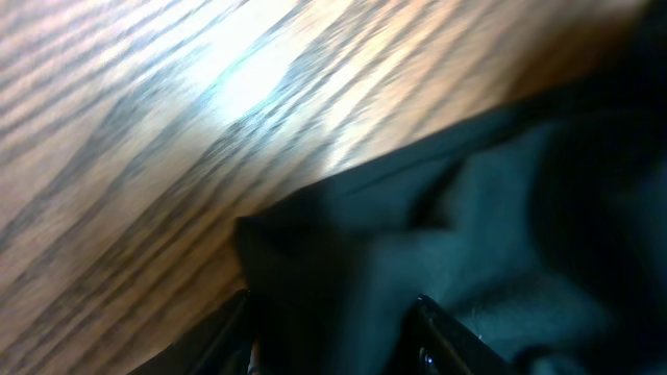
The dark cloth seen at <469, 240> appears at a camera distance of 4.5 in.
The spot at pixel <78, 150> appears at a camera distance of 3.5 in.
The spot at pixel <60, 30> appears at a camera distance of 3.4 in.
The spot at pixel <245, 55> appears at a camera distance of 3.9 in.
The spot at pixel <272, 296> appears at a camera distance of 3.8 in.
The spot at pixel <322, 16> appears at a camera distance of 4.1 in.
Judging by eye, the spot at pixel <226, 36> is 3.8 in from the camera.
The spot at pixel <153, 48> has a depth from the camera of 3.6 in.
